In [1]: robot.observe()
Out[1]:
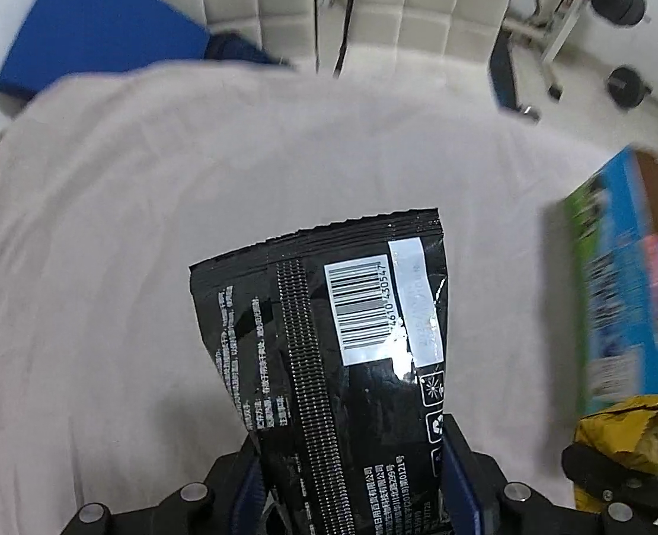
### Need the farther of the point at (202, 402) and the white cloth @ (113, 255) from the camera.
white cloth @ (113, 255)

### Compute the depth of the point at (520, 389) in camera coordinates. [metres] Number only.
0.267

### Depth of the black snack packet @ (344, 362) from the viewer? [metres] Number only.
0.097

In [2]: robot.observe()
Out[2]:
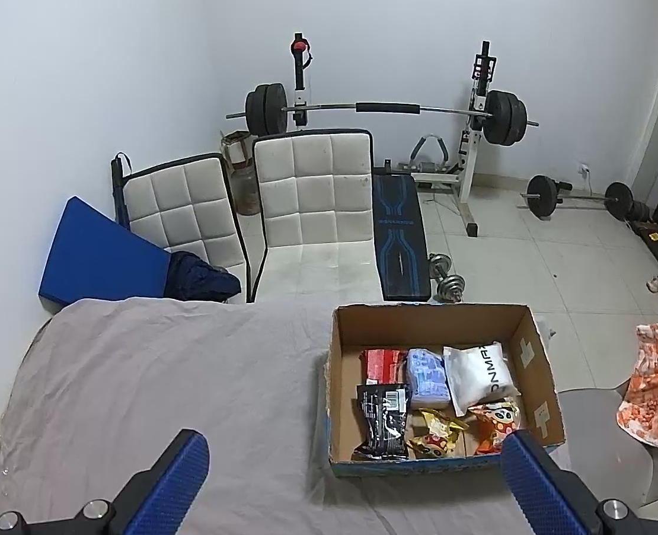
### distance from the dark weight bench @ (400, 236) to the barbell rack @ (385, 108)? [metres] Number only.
0.686

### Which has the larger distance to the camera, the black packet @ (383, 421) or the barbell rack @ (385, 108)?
barbell rack

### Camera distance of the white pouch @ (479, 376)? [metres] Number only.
0.511

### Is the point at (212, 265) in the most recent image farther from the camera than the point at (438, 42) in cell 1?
Yes.

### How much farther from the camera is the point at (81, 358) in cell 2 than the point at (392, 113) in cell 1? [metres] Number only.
0.275

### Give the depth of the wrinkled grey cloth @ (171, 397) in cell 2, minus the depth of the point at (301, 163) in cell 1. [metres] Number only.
0.243

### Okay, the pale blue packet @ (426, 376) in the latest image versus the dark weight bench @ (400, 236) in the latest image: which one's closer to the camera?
pale blue packet

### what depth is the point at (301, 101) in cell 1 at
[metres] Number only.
0.372

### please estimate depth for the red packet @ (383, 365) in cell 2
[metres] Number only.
0.575

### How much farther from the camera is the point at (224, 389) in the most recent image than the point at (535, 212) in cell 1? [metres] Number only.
0.261

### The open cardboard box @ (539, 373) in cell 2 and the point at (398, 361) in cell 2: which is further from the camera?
point at (398, 361) in cell 2

